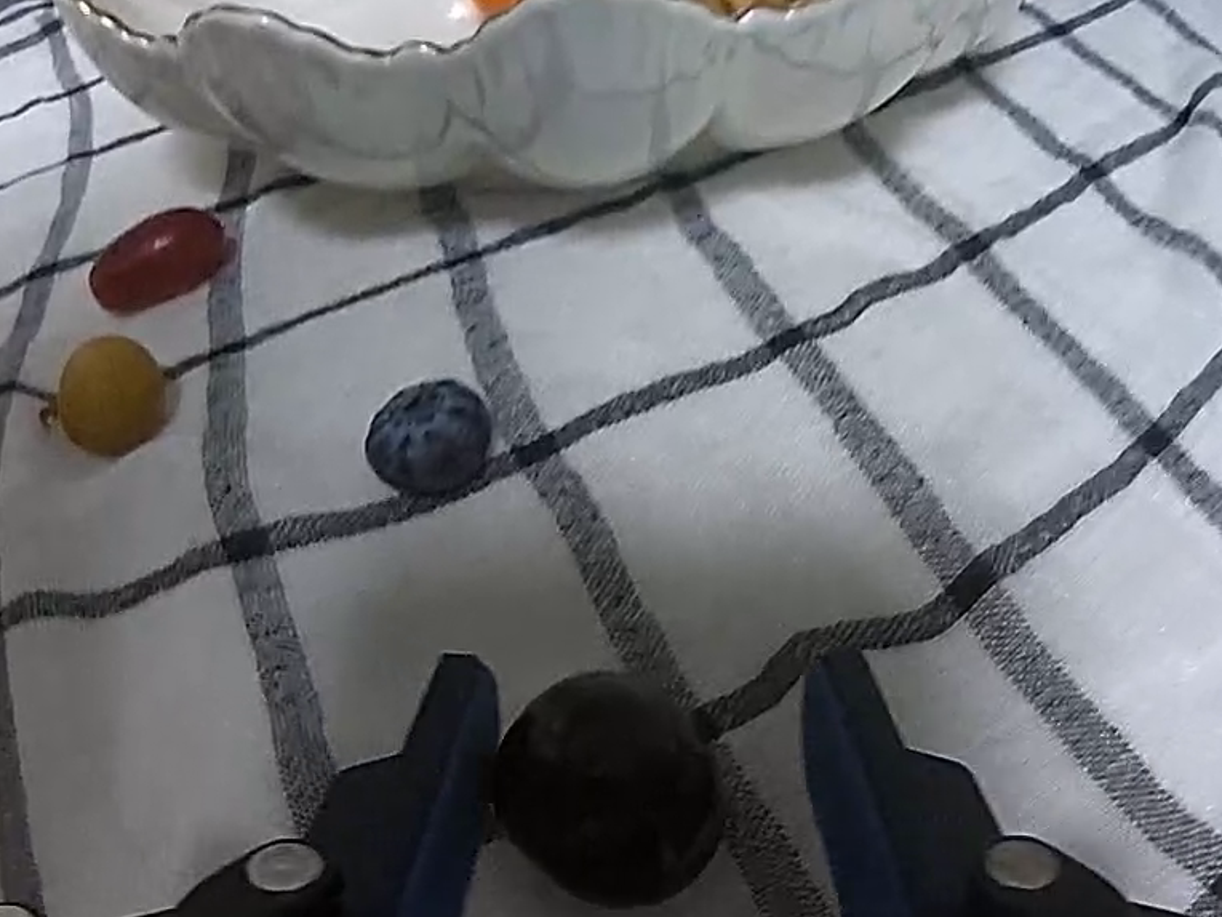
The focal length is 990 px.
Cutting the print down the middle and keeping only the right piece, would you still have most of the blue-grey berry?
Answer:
No.
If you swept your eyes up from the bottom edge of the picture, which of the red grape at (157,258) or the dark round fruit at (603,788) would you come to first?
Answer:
The dark round fruit.
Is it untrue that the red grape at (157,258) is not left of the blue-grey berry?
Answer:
Yes.
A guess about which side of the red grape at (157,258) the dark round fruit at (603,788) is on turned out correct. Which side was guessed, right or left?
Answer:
Right.
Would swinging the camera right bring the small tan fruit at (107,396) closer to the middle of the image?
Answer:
No.
